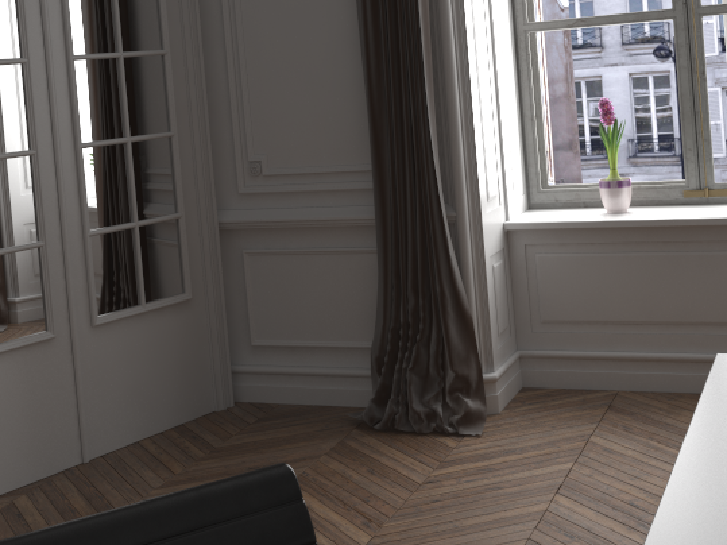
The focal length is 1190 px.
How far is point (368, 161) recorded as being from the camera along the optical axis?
189 inches

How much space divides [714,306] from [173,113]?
225 cm

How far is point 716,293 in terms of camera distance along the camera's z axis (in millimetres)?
4742

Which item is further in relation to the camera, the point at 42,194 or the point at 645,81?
the point at 645,81

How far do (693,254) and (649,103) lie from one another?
325 cm

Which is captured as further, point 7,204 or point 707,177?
point 707,177

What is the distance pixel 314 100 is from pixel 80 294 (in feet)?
4.00

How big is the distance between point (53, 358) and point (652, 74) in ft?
15.7

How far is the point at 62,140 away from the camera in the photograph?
4346 mm

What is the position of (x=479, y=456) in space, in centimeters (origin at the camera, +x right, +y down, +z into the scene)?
(40, 63, 428)

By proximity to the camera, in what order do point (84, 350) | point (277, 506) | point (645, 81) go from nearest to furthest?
point (277, 506)
point (84, 350)
point (645, 81)

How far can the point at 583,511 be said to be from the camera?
12.3ft

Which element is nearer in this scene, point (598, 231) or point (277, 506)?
point (277, 506)

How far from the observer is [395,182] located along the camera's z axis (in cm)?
466

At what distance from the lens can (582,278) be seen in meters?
4.92

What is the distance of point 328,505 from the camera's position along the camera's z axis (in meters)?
3.93

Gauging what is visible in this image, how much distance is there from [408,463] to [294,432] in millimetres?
605

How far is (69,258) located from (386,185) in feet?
4.07

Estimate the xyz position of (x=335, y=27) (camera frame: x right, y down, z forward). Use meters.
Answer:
(-0.11, -0.98, 4.73)

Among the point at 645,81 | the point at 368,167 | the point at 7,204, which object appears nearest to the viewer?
the point at 7,204

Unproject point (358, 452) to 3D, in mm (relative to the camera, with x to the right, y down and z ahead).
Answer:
(-23, 638, 4419)

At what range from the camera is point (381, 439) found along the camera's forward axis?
4.55 metres

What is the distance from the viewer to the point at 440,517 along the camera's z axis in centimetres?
377
